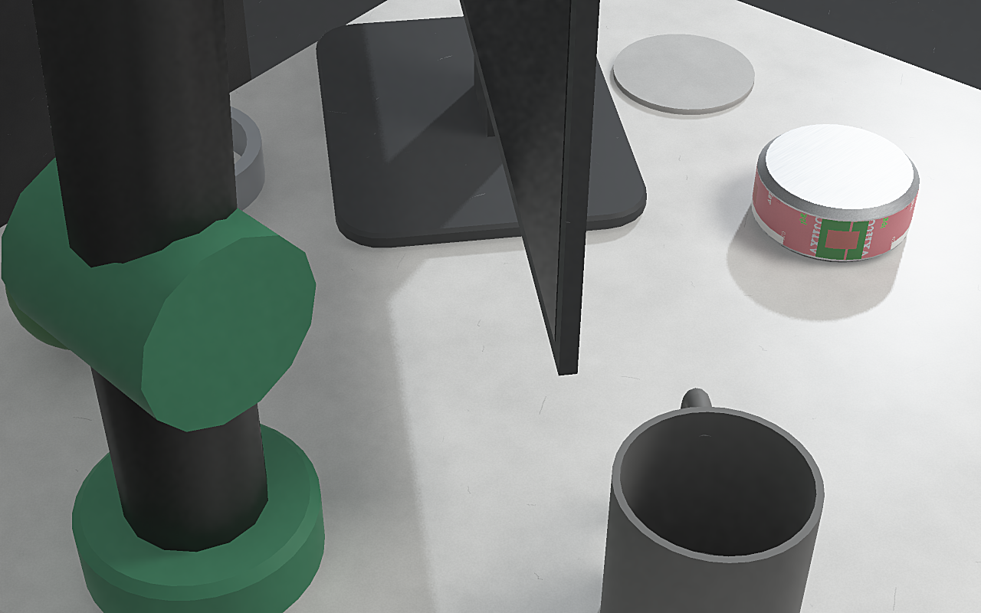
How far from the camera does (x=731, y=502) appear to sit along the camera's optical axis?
2.054 feet

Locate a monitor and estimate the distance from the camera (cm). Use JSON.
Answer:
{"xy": [446, 150], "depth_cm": 86.3}

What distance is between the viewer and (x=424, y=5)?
100.5 cm

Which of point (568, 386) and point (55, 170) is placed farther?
point (568, 386)

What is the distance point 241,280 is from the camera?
52.5 centimetres

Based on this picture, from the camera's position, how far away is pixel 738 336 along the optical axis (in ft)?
2.496

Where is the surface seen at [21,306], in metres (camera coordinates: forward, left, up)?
(0.564, 0.172, 0.000)

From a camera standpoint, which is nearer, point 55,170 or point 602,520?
point 55,170

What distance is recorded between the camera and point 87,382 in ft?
2.403

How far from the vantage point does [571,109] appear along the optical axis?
0.548 metres

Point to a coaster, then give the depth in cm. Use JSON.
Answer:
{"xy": [684, 74], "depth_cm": 93.6}

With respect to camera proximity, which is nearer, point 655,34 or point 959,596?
point 959,596

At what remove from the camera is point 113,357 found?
51.9cm

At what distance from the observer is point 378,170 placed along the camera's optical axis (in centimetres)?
84.8

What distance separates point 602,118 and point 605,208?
0.284 feet

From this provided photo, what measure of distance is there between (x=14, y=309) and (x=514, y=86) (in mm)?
257

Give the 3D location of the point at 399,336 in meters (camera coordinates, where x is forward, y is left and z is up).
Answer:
(0.759, 0.045, -0.015)

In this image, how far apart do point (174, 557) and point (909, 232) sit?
0.435 meters

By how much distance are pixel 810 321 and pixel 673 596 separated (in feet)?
0.824
